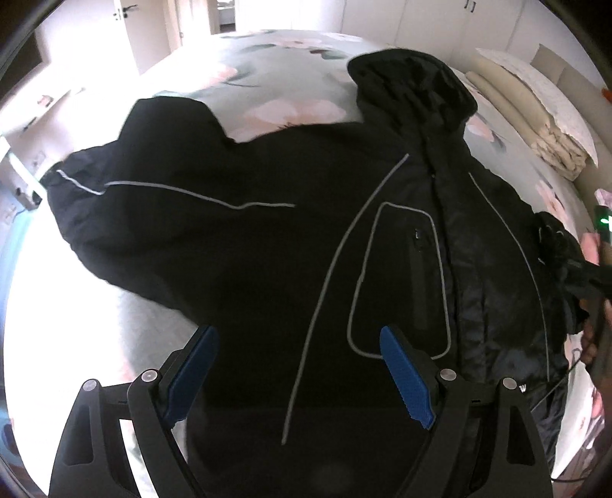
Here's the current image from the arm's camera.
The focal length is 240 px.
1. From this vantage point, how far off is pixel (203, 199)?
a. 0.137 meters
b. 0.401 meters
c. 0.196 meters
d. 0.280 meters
c. 0.196 meters
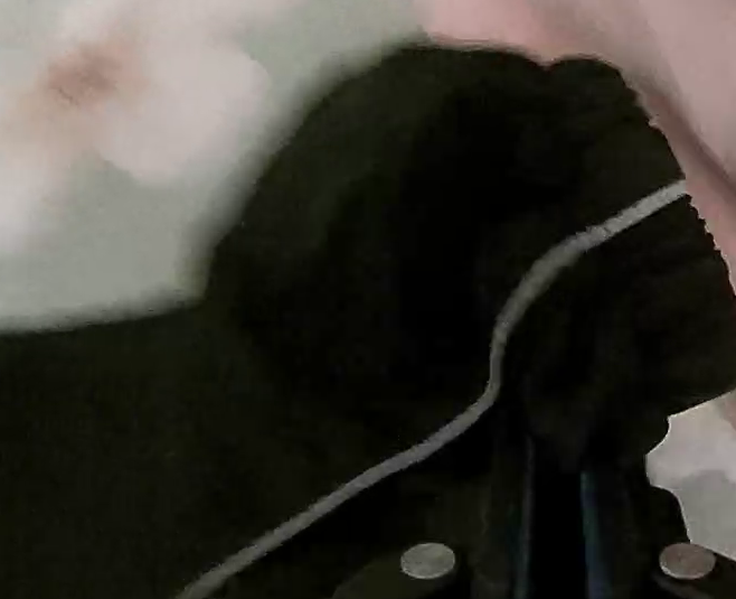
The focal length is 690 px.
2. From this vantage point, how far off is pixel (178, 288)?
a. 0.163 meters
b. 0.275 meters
b. 0.275 meters
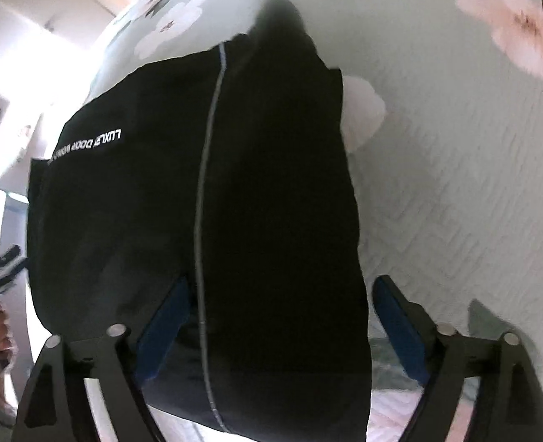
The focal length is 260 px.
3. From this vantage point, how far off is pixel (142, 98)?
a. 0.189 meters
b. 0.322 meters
a. 0.189 meters
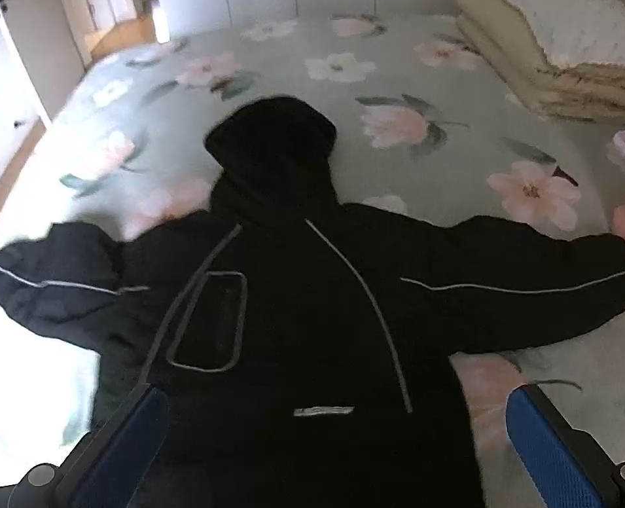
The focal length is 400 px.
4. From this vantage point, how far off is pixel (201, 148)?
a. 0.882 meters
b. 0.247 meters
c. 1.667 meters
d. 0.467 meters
a. 0.882 meters
